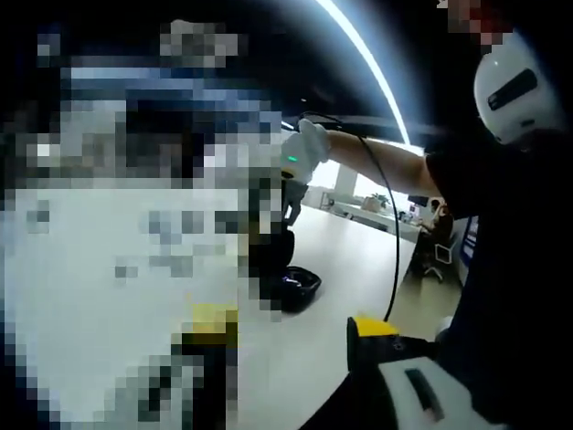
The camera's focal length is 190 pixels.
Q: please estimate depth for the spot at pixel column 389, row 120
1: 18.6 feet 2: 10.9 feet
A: 2
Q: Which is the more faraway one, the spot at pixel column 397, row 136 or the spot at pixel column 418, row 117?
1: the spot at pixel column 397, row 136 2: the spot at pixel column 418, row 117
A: 1
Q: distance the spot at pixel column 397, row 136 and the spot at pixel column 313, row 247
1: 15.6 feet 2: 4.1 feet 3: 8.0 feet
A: 1
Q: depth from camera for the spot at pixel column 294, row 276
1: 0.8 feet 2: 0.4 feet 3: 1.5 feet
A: 1
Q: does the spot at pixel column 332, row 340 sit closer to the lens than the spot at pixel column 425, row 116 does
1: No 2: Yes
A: 2
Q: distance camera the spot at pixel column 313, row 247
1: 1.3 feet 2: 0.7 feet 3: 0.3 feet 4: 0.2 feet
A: 1
